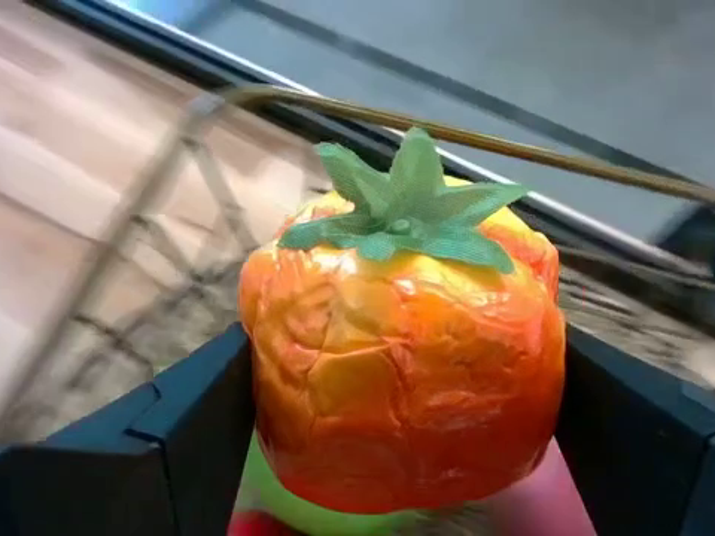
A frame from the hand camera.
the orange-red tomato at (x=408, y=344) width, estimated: 5.5 cm
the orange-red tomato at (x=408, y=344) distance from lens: 7.7 cm
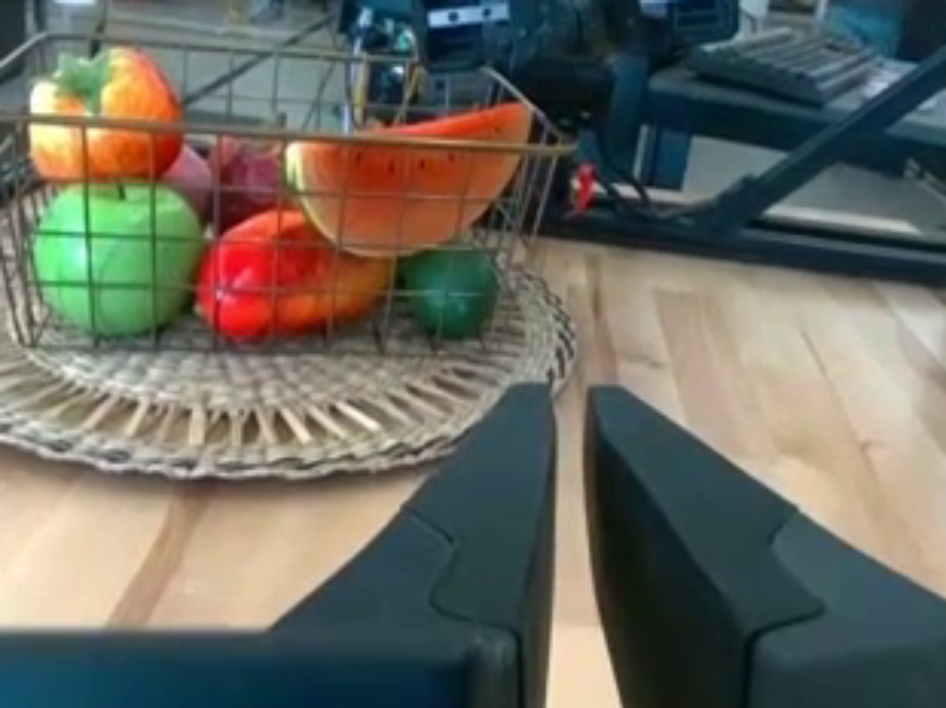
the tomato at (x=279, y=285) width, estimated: 4.9 cm
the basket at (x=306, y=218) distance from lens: 41.1 cm
